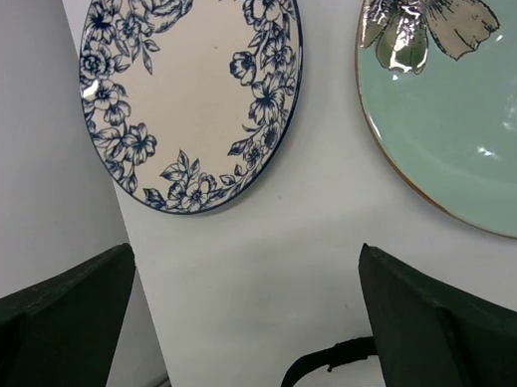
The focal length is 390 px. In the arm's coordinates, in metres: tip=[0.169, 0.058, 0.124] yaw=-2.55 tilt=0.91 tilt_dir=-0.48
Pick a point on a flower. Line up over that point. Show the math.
Flower: at (410, 0)
Spot straight below the gripper: (354, 215)
Error right in the picture ≈ 0.036 m
Error up in the picture ≈ 0.125 m
Picture right, in the arm's axes = (cos(yaw), sin(yaw)) = (cos(-2.55), sin(-2.55)) = (-0.830, -0.558)
Picture up, in the arm's axes = (-sin(yaw), cos(yaw)) = (0.558, -0.830)
Move = error right × picture right + error up × picture up = 0.036 × (-0.830, -0.558) + 0.125 × (0.558, -0.830) = (0.040, -0.124) m
Target = tip + move = (0.169, 0.058) + (0.040, -0.124) = (0.209, -0.066) m
Distance to move = √(0.040² + (-0.124)²) = 0.130 m
Lined up already (within 0.02 m)? 0.130 ≥ 0.02, so no
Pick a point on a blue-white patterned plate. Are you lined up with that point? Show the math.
Blue-white patterned plate: at (191, 55)
Spot straight below the gripper: (354, 215)
Error right in the picture ≈ -0.125 m
Error up in the picture ≈ 0.119 m
Picture right, in the arm's axes = (cos(yaw), sin(yaw)) = (cos(-2.55), sin(-2.55)) = (-0.830, -0.558)
Picture up, in the arm's axes = (-sin(yaw), cos(yaw)) = (0.558, -0.830)
Move = error right × picture right + error up × picture up = -0.125 × (-0.830, -0.558) + 0.119 × (0.558, -0.830) = (0.170, -0.029) m
Target = tip + move = (0.169, 0.058) + (0.170, -0.029) = (0.339, 0.029) m
Distance to move = √(0.170² + (-0.029)²) = 0.172 m
Lined up (within 0.02 m)? 0.172 ≥ 0.02, so no
